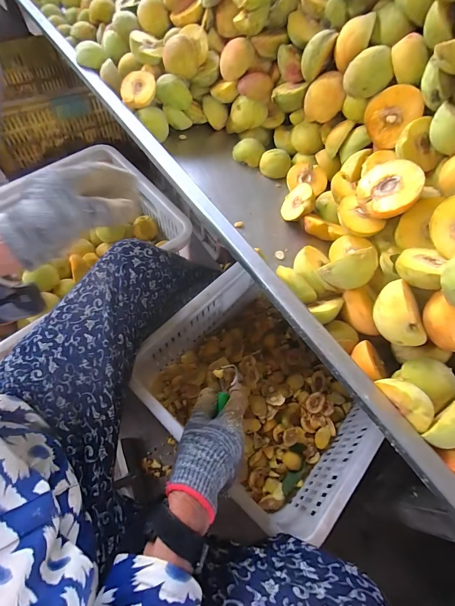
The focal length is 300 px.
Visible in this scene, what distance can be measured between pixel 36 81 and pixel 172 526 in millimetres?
1299

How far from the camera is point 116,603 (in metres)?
0.249

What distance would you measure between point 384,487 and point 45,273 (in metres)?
0.715

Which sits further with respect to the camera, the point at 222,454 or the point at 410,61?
the point at 410,61

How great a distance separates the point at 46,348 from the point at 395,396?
0.408m

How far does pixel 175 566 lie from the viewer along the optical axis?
0.262m

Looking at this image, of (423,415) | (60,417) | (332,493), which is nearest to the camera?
(423,415)

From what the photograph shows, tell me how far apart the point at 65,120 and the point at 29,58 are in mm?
304

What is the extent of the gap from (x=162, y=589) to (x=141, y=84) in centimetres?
64.0

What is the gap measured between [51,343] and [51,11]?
2.554 ft

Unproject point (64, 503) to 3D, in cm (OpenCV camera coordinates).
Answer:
(-14.9, 18.4, 27.7)

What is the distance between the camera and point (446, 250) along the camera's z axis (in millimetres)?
301

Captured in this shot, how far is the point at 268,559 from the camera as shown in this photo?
0.309 m

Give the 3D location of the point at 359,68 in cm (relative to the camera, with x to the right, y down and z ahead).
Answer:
(16.4, -29.2, 37.6)

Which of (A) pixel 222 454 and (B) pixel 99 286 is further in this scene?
(B) pixel 99 286

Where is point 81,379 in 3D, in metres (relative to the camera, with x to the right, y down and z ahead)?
(-0.180, 0.095, 0.372)

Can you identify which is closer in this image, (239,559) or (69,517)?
(69,517)

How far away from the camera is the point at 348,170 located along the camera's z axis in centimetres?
42.0

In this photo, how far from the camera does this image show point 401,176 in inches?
13.25

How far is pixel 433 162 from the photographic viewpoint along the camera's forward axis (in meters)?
0.368

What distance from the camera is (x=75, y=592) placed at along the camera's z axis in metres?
0.202

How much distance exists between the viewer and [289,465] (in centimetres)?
53.7

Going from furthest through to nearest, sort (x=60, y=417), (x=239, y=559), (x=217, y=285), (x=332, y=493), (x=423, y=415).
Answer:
(x=217, y=285) > (x=332, y=493) > (x=60, y=417) > (x=239, y=559) > (x=423, y=415)
